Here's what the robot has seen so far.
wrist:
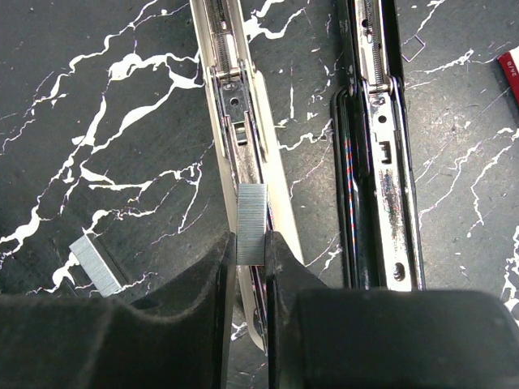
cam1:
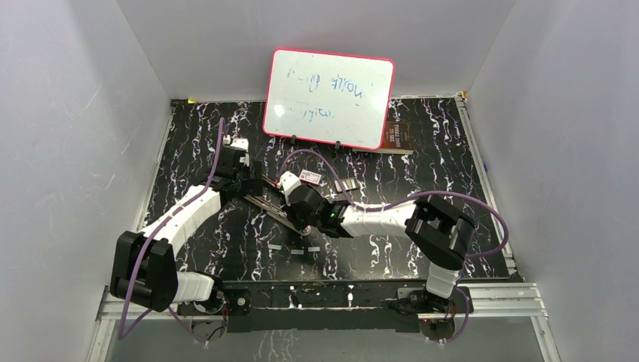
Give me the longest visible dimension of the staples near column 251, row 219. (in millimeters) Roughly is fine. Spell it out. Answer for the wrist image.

Thirty-five millimetres.

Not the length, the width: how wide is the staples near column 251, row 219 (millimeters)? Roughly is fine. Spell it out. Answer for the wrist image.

Thirteen millimetres.

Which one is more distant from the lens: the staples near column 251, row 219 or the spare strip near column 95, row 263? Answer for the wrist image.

The spare strip.

